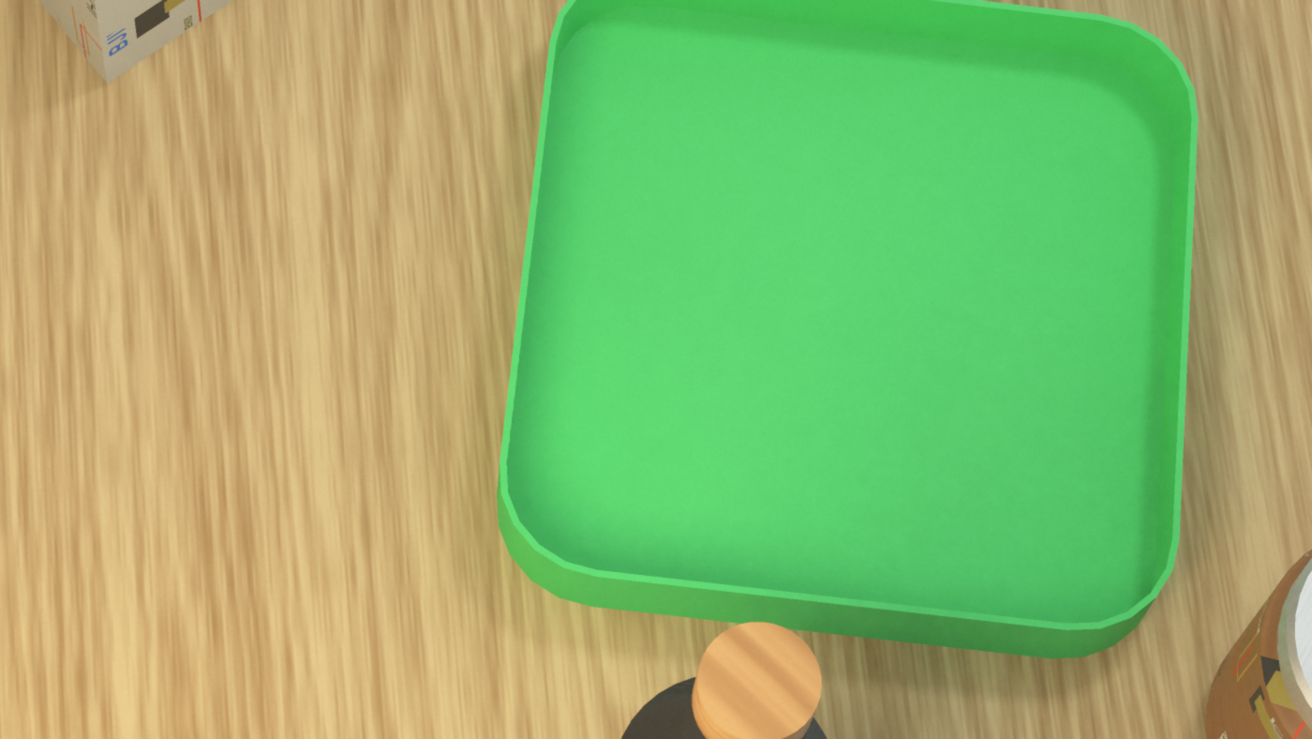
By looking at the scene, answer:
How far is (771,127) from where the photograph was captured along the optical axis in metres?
1.189

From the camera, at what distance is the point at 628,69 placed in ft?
3.913

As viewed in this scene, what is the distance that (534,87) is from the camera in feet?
3.908

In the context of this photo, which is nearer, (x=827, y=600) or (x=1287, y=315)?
(x=827, y=600)

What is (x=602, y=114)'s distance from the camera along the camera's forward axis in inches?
46.69

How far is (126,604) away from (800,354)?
22.5cm

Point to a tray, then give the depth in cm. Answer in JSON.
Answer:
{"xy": [856, 320], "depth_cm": 116.6}

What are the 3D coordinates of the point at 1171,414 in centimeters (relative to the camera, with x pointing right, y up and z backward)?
(16.1, -1.4, -114.4)

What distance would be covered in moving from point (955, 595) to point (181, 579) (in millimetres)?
238

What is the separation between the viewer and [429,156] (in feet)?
3.870

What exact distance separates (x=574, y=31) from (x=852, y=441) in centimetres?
16.5

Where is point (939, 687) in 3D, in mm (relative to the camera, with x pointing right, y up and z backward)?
(87, -98, -1126)

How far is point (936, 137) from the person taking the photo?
1.192 metres

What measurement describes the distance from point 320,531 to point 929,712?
0.195 metres

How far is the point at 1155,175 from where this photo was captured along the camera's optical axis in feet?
3.911

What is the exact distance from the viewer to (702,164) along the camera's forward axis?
1182 mm
